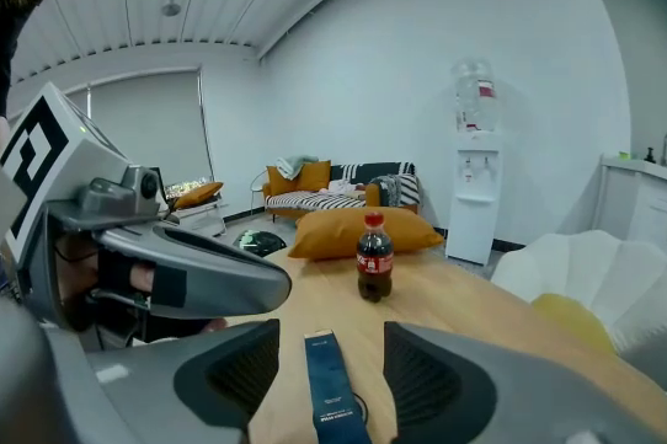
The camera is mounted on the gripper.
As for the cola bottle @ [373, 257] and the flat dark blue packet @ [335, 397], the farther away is the cola bottle.
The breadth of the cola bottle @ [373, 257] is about 2 inches.
